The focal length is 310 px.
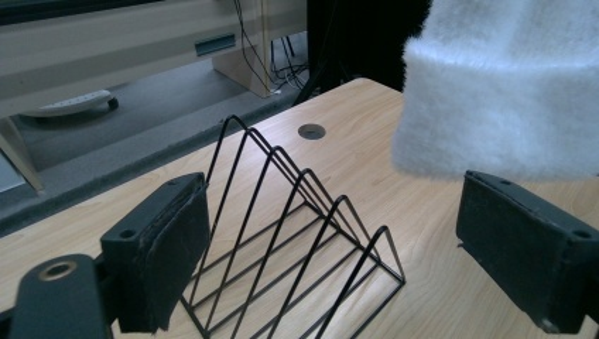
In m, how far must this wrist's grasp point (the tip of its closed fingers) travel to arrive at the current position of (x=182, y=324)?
0.265

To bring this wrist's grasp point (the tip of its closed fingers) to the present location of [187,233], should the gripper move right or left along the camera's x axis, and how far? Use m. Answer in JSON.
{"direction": "left", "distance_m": 0.039}

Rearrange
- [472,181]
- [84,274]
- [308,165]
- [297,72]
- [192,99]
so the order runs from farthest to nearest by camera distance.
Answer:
[297,72], [192,99], [308,165], [472,181], [84,274]

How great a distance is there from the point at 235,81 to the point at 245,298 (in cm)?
182.9

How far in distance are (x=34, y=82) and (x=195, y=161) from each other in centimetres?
99.1

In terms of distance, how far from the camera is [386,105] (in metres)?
0.623

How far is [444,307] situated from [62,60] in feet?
4.452

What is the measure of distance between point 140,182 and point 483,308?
0.458 m

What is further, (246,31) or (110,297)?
(246,31)

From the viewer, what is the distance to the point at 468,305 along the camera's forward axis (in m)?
0.318

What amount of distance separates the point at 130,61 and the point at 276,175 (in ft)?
3.646

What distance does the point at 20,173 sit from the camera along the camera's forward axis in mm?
1135

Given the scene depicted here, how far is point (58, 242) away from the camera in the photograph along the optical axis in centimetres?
36.3

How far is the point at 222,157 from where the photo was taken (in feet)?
1.608

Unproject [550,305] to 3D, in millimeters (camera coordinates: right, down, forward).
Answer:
(53, 29, 65)

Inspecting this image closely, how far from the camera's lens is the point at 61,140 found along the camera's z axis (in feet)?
4.780

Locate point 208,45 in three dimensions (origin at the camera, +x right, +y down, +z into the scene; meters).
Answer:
(-0.435, -0.589, 1.451)

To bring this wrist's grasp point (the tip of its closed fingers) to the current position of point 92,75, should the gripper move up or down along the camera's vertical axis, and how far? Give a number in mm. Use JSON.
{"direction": "up", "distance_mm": 369}

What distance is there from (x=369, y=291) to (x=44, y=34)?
1.288 m

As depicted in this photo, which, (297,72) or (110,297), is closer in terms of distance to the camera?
(110,297)

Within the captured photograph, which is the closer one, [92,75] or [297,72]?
[92,75]

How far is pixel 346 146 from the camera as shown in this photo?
1.694 feet

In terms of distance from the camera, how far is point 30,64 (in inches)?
40.22

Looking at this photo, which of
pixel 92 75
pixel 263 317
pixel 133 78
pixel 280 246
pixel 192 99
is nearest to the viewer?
pixel 263 317

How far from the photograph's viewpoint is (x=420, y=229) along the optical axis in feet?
1.283

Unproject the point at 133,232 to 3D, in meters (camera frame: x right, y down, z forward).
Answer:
(-0.035, 0.013, 0.063)

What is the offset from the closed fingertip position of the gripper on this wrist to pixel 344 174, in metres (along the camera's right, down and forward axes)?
(0.057, 0.000, 0.351)
